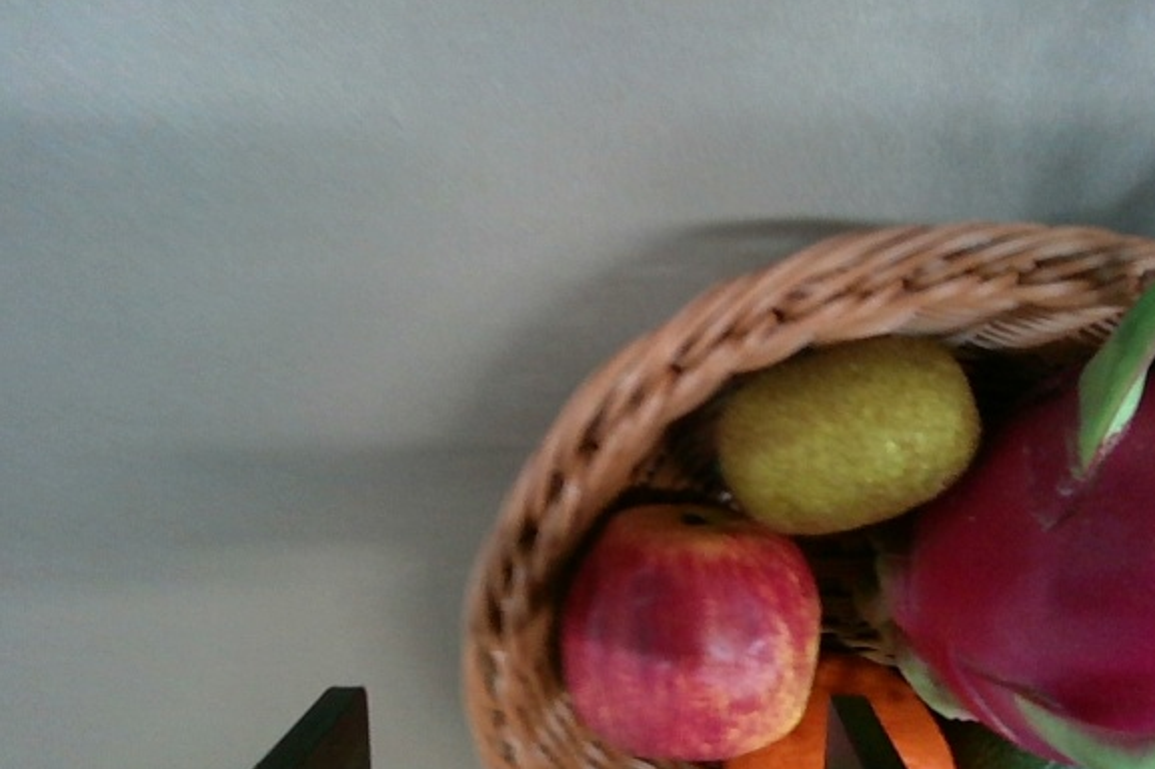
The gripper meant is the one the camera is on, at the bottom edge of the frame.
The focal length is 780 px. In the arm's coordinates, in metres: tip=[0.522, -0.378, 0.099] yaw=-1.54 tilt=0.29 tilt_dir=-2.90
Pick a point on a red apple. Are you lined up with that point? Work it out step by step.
Red apple: at (691, 611)
Going straight down, the gripper lands at: (597, 642)
Error right in the picture ≈ 0.024 m
Error up in the picture ≈ 0.009 m
Picture right, in the arm's axes = (cos(yaw), sin(yaw)) = (cos(-1.54), sin(-1.54)) = (0.031, -1.000)
Picture up, in the arm's axes = (-sin(yaw), cos(yaw)) = (1.000, 0.031)
Move = error right * picture right + error up * picture up = 0.024 * (0.031, -1.000) + 0.009 * (1.000, 0.031) = (0.010, -0.024) m
Goal = tip + move = (0.522, -0.378) + (0.010, -0.024) = (0.532, -0.402) m
Distance to move = sqrt(0.010^2 + (-0.024)^2) = 0.026 m
Lined up (within 0.02 m)? 0.026 >= 0.02, so no
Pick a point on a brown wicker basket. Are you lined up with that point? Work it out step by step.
Brown wicker basket: at (1021, 295)
Going straight down, the gripper lands at: (597, 642)
Error right in the picture ≈ 0.100 m
Error up in the picture ≈ 0.084 m
Picture right, in the arm's axes = (cos(yaw), sin(yaw)) = (cos(-1.54), sin(-1.54)) = (0.031, -1.000)
Picture up, in the arm's axes = (-sin(yaw), cos(yaw)) = (1.000, 0.031)
Move = error right * picture right + error up * picture up = 0.100 * (0.031, -1.000) + 0.084 * (1.000, 0.031) = (0.087, -0.097) m
Goal = tip + move = (0.522, -0.378) + (0.087, -0.097) = (0.609, -0.475) m
Distance to move = sqrt(0.087^2 + (-0.097)^2) = 0.130 m
Lined up (within 0.02 m)? 0.130 >= 0.02, so no
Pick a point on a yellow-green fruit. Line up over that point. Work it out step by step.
Yellow-green fruit: at (837, 437)
Going straight down, the gripper lands at: (597, 642)
Error right in the picture ≈ 0.059 m
Error up in the picture ≈ 0.052 m
Picture right, in the arm's axes = (cos(yaw), sin(yaw)) = (cos(-1.54), sin(-1.54)) = (0.031, -1.000)
Picture up, in the arm's axes = (-sin(yaw), cos(yaw)) = (1.000, 0.031)
Move = error right * picture right + error up * picture up = 0.059 * (0.031, -1.000) + 0.052 * (1.000, 0.031) = (0.054, -0.057) m
Goal = tip + move = (0.522, -0.378) + (0.054, -0.057) = (0.576, -0.435) m
Distance to move = sqrt(0.054^2 + (-0.057)^2) = 0.079 m
Lined up before the move (within 0.02 m)? 0.079 >= 0.02, so no
